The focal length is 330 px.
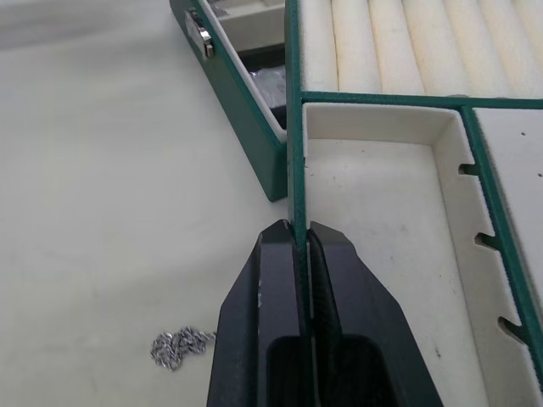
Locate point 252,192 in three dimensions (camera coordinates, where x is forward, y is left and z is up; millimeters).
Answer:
(222, 12, 7)

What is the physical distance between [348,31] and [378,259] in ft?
0.304

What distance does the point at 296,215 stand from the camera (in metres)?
0.091

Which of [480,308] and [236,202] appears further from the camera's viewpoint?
[236,202]

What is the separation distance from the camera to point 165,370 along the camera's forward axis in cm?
16.9

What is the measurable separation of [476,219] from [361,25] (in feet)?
0.300

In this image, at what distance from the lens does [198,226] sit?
0.208 m

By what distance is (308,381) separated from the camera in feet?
0.204

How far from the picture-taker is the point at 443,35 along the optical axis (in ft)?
0.461

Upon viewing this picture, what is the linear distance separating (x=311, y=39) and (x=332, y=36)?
1.1 centimetres

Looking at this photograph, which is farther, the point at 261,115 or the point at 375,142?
the point at 261,115

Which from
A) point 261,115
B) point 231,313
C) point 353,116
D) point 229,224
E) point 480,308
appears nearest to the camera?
point 231,313

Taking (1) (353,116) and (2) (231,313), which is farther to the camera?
(1) (353,116)

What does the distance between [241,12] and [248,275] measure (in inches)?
11.52

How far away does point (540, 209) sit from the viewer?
93mm

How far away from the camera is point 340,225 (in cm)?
11.2

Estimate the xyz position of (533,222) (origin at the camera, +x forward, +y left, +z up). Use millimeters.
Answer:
(92, -74, -5)

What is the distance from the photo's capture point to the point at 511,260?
0.292 ft

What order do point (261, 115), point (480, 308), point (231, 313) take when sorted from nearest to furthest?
point (231, 313) < point (480, 308) < point (261, 115)

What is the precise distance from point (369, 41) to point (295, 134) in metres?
0.061

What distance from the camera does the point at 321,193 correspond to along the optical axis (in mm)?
115

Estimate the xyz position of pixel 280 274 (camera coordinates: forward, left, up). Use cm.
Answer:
(6.8, -0.2, -1.5)

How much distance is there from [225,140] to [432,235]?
0.165m
